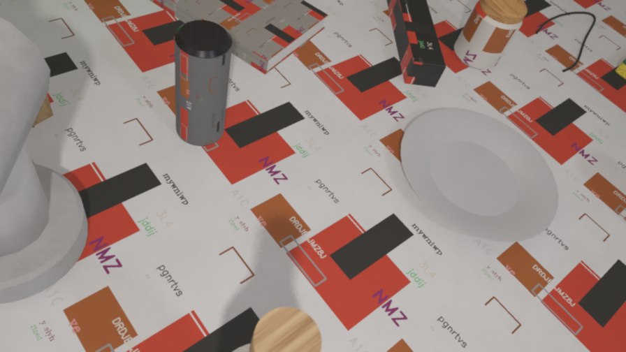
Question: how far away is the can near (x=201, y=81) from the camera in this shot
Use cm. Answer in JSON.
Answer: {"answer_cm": 48.2}

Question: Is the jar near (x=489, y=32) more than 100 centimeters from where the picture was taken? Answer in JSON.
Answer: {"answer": false}

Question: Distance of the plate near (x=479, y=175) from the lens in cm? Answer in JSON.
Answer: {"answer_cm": 61.7}

